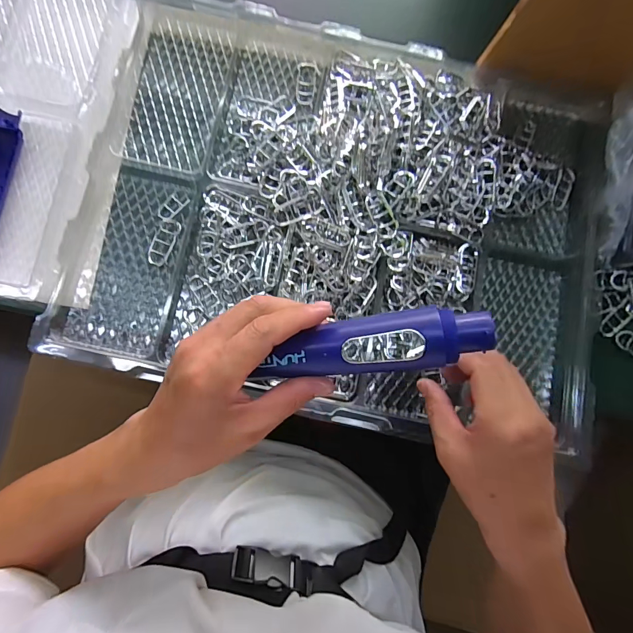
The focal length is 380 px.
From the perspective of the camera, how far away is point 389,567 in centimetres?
39.3

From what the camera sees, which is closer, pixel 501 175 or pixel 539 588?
pixel 539 588

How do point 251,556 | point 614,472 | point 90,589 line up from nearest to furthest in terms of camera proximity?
point 90,589, point 251,556, point 614,472

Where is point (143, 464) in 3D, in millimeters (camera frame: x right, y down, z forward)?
(-116, 98, 243)

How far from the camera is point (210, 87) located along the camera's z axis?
432mm

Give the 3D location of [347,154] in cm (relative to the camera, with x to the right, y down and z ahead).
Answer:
(3.0, -16.9, 39.9)

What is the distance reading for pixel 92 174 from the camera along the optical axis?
37.9 cm

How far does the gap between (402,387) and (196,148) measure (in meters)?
0.35

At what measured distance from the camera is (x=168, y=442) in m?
0.23

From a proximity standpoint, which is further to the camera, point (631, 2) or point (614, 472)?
point (614, 472)

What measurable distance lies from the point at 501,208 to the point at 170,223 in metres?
0.37

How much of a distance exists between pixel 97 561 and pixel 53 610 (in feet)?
0.46

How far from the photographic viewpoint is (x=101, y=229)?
38.7 cm

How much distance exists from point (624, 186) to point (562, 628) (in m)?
0.42

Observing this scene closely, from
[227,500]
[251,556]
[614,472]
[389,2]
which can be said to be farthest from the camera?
[614,472]

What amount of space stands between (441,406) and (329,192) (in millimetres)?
233

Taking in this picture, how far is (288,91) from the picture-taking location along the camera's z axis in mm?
447

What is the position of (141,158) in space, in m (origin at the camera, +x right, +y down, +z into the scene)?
(-0.197, -0.176, 0.406)

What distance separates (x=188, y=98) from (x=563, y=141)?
0.45 m

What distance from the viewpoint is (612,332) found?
45.4 centimetres

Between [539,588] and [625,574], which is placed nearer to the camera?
[539,588]

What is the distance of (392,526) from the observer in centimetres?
44.8

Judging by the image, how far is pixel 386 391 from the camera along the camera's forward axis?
414 mm
